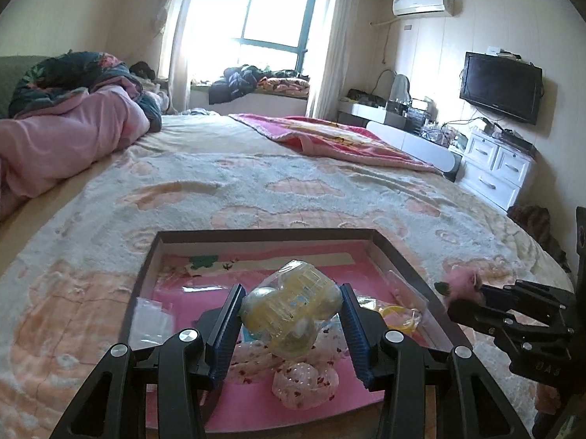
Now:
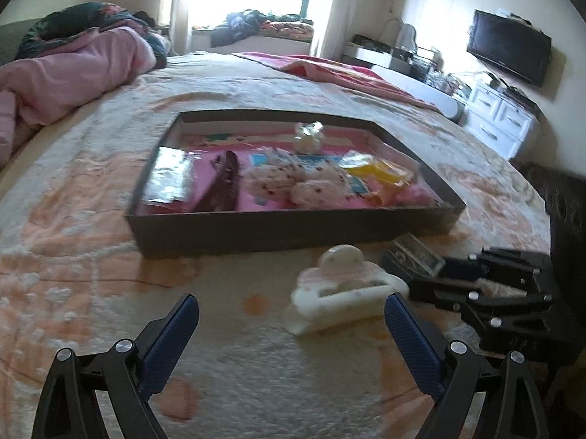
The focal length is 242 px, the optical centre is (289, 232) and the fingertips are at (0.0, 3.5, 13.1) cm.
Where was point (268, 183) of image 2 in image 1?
[246, 368]
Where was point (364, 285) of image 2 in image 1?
out of view
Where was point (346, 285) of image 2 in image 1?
out of view
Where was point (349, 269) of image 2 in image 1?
out of view
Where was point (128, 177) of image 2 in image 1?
[109, 319]
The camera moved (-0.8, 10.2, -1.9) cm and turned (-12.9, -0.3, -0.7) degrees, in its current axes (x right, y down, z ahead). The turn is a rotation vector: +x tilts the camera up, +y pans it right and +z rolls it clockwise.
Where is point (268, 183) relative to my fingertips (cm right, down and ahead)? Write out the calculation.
Match in image 1: (246, 368)
Lens distortion: too large to triangulate
Estimated depth ≈ 18.5 cm
Right of the camera = (x − centre x) × depth / focal length = (268 − 289) × 18.5 / 242 = -1.6 cm
Down from the camera = (y − centre y) × depth / focal length = (183 − 232) × 18.5 / 242 = -3.7 cm
Offset = (right, down, depth) − fingertips = (-1.6, -3.7, 18.5) − (0.0, 3.5, 13.1) = (-1.6, -7.2, 5.4) cm
Between the fingers? no
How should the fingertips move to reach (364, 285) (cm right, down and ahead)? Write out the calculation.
Match in image 1: out of view, so can't triangulate
Estimated depth ≈ 13.3 cm
Right of the camera ≈ 4.3 cm
Down from the camera ≈ 3.1 cm
Offset = (right, down, depth) − fingertips = (4.3, 3.1, 13.3) − (0.0, 3.5, 13.1) = (4.3, -0.4, 0.2) cm
Between the fingers? maybe
